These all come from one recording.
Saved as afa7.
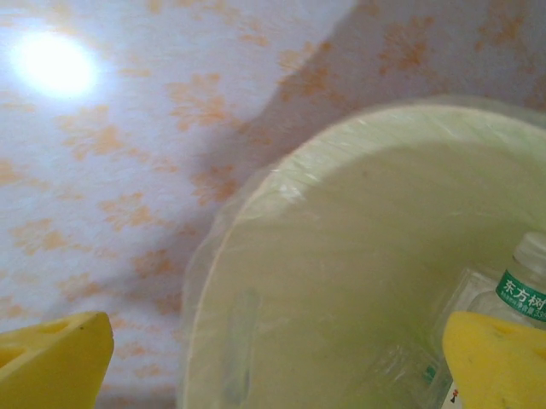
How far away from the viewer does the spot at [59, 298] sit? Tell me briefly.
Estimated at 41.2 centimeters.
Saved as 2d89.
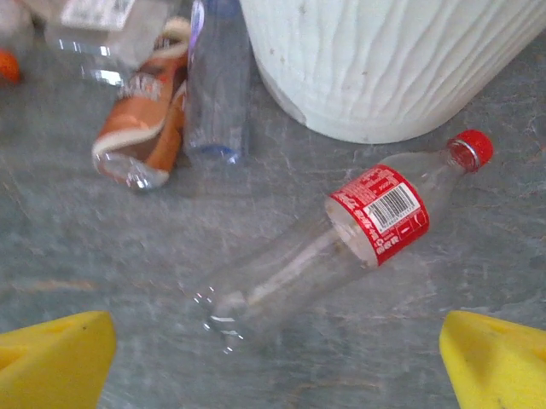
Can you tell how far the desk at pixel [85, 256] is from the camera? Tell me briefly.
I'd estimate 28.2 centimeters.
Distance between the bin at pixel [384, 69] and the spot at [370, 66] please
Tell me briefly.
Estimated: 0.8 centimeters.
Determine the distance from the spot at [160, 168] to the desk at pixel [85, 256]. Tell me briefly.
Roughly 10.6 centimeters.
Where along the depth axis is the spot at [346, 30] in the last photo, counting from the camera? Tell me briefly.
I'd estimate 17.0 centimeters.
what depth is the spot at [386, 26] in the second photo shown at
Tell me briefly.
About 16.0 centimeters.
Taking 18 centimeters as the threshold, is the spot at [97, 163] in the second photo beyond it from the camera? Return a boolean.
True
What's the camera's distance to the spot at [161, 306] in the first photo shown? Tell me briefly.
Approximately 47.1 centimeters.
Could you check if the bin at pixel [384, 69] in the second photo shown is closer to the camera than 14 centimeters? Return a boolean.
False
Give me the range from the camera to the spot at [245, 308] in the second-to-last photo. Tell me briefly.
Maybe 27.1 centimeters.
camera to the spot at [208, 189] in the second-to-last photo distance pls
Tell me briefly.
34.9 centimeters or so.
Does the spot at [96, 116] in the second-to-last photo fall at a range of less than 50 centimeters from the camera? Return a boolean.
True
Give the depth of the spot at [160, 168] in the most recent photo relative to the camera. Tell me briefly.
I'd estimate 25.6 centimeters.
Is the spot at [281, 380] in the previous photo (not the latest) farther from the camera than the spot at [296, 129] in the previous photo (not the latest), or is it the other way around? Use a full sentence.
The more distant is the spot at [296, 129] in the previous photo (not the latest).
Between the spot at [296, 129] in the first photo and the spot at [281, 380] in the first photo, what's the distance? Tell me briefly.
Best guess: 22.4 centimeters.
